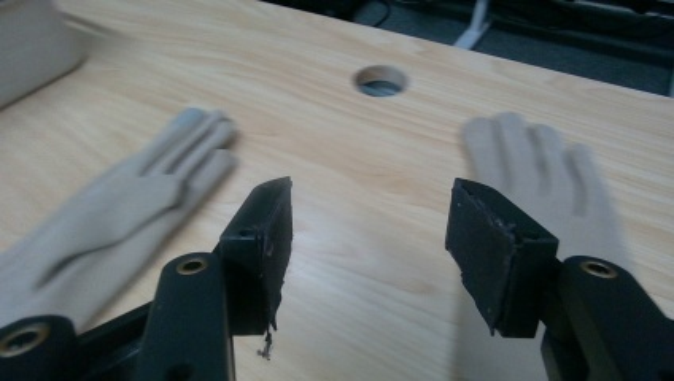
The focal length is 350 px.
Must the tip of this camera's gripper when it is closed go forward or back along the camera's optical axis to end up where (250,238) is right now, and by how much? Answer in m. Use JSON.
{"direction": "back", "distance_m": 0.046}

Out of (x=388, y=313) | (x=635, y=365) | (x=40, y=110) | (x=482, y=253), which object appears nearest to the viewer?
(x=635, y=365)

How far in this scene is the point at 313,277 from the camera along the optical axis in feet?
0.65

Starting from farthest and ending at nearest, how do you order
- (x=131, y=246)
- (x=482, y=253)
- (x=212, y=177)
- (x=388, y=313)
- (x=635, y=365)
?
(x=212, y=177)
(x=131, y=246)
(x=388, y=313)
(x=482, y=253)
(x=635, y=365)

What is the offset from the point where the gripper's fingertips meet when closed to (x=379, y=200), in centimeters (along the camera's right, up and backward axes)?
(2.0, -0.1, -11.8)

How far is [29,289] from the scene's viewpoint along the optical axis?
7.92 inches

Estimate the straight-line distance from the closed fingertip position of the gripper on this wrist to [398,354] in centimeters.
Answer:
9.8

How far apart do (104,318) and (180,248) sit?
53 millimetres

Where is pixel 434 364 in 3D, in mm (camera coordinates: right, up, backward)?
(48, -85, -168)

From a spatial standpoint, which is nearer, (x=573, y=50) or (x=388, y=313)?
(x=388, y=313)

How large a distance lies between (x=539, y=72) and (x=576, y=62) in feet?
4.20

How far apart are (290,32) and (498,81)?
220 mm

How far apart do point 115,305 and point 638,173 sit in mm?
343

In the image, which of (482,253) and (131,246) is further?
(131,246)

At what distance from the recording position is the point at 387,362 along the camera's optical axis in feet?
0.56

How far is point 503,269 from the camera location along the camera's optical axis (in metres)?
0.07

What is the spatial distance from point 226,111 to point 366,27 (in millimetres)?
185

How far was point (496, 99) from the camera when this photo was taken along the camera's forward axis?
0.952ft

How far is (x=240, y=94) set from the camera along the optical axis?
0.31 meters

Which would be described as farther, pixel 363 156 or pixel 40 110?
pixel 40 110

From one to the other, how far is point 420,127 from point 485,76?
3.74 inches

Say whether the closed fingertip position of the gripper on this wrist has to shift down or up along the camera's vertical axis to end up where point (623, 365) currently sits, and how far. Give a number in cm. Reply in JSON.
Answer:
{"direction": "down", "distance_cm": 1.8}

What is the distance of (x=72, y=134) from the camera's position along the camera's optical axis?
0.939 feet

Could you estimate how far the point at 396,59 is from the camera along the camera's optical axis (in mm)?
334

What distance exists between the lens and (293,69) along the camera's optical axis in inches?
13.07

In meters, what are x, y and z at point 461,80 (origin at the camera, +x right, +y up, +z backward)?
(0.112, 0.099, -0.309)

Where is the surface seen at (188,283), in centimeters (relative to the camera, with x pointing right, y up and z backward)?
(-2.6, -1.6, -6.1)
